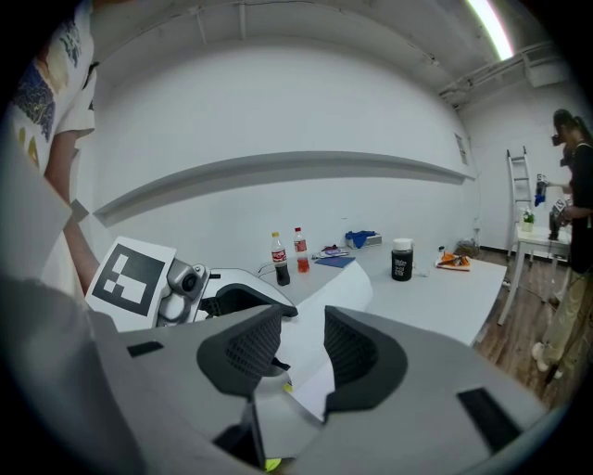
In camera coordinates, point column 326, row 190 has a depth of 111.7 centimeters.
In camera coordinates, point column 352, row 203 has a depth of 117.1 centimeters.
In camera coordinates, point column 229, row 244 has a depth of 101.2 centimeters.
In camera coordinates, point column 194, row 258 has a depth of 96.5 centimeters.
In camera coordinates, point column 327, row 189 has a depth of 111.8 centimeters.
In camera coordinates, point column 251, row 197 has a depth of 101.2 centimeters.
